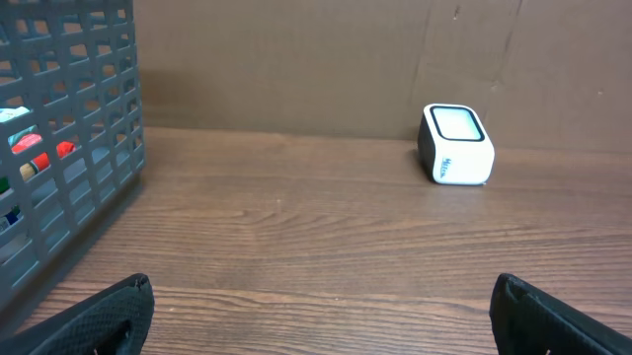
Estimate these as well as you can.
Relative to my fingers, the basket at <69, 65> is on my left.
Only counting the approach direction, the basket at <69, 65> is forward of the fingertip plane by 19.3 centimeters.
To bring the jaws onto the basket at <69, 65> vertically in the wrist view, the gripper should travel 4.2 centimeters up.
